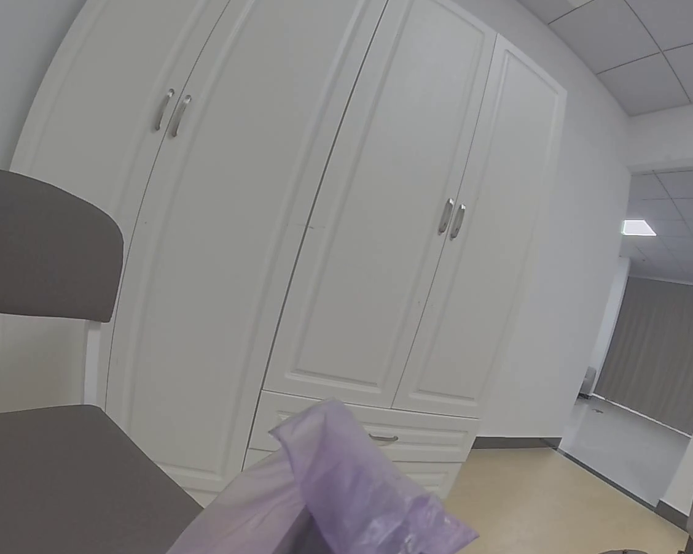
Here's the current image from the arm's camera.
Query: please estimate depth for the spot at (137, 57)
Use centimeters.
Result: 62.4
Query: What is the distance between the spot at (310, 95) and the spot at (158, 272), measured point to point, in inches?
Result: 22.7
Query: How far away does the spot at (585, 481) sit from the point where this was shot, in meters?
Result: 1.503
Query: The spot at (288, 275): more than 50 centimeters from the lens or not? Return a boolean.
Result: True
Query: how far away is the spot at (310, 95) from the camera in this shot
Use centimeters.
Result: 76.7
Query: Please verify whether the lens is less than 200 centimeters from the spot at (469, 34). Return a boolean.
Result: True
